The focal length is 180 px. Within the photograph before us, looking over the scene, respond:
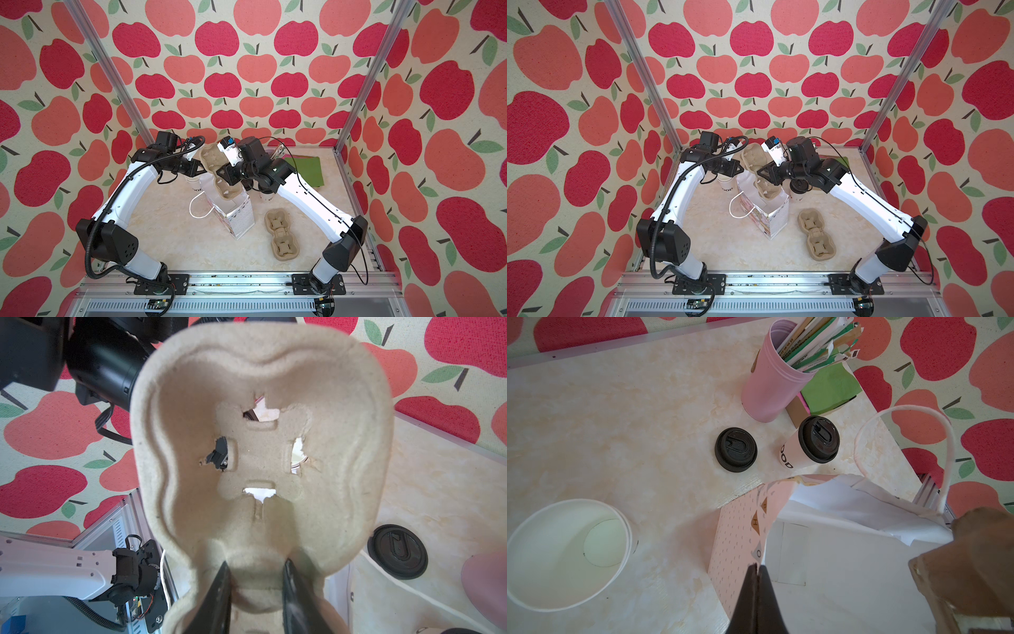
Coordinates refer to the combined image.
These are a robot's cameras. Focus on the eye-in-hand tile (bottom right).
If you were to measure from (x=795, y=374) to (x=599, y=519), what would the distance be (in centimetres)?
35.3

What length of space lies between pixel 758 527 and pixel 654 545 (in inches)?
9.24

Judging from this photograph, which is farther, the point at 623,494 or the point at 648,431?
the point at 648,431

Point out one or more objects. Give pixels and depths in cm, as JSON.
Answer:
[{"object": "open white cup", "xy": [567, 553], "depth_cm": 21.0}, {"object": "pink holder", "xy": [770, 382], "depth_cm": 32.2}, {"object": "lidded white paper cup", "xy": [808, 446], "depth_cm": 32.3}, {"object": "loose black lid", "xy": [736, 449], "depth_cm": 35.9}]

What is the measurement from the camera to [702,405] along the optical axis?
38.3 centimetres

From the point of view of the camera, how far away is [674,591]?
28.7cm

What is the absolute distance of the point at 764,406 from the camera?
379 mm

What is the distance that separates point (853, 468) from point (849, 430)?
116 millimetres

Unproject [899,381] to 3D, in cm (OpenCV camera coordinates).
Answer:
(48.7, -29.1, 60.7)

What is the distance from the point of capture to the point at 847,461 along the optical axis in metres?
0.52

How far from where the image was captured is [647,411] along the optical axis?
33.7 centimetres

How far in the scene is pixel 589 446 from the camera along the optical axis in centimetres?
29.0

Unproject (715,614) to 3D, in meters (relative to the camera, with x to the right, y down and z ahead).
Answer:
(-0.070, 0.226, 0.301)

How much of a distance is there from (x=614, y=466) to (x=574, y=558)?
0.13 m

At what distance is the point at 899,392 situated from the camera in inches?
24.47

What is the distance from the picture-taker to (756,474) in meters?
0.39

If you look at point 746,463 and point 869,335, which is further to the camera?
point 869,335

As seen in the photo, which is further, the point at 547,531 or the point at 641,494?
the point at 641,494
